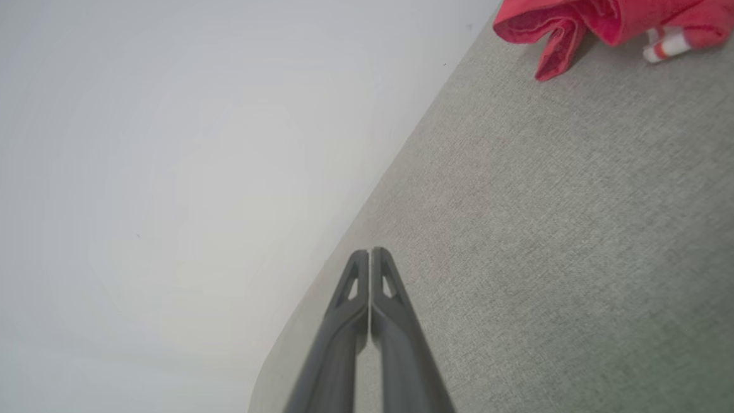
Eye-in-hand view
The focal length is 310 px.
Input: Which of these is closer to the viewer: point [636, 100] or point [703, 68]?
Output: point [703, 68]
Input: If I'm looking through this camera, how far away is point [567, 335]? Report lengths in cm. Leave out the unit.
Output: 14.1
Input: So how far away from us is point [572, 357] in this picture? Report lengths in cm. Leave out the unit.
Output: 13.6
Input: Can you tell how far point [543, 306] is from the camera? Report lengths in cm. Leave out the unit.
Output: 15.4
